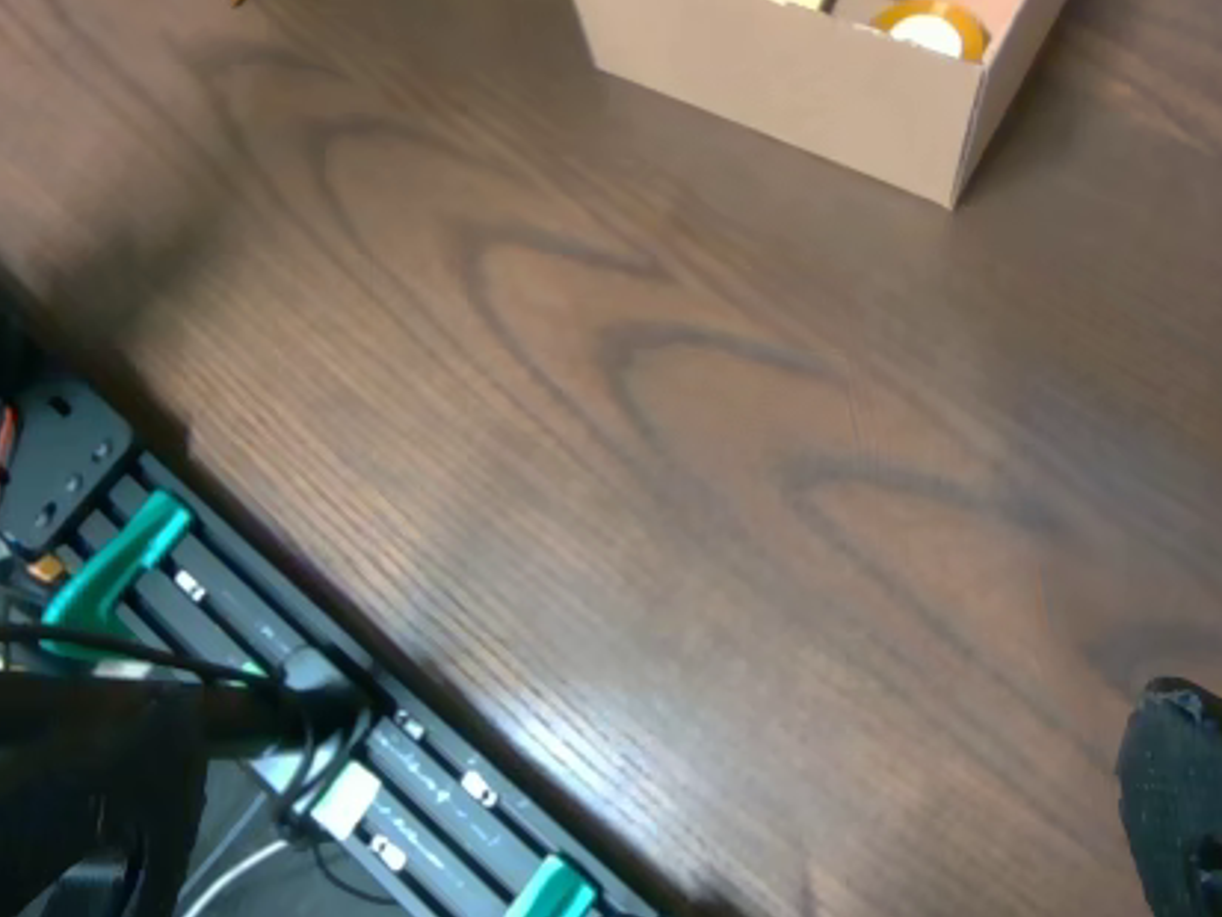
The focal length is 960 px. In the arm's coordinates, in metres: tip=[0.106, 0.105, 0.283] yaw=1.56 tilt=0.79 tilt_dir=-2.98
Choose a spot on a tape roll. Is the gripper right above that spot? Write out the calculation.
Tape roll: pixel (924, 13)
Spot straight below the gripper: (780, 756)
Offset right in the picture ≈ 0.079 m
Offset up in the picture ≈ 0.321 m
Picture right, in the arm's axes = (cos(yaw), sin(yaw)) = (cos(1.56), sin(1.56)) = (0.011, 1.000)
Picture up, in the arm's axes = (-sin(yaw), cos(yaw)) = (-1.000, 0.011)
Move = offset right × picture right + offset up × picture up = 0.079 × (0.011, 1.000) + 0.321 × (-1.000, 0.011) = (-0.320, 0.083) m
Target = tip + move = (0.106, 0.105) + (-0.320, 0.083) = (-0.214, 0.188) m
Length of the move = √((-0.320)² + 0.083²) = 0.331 m
Lined up (within 0.02 m)? 0.331 ≥ 0.02, so no
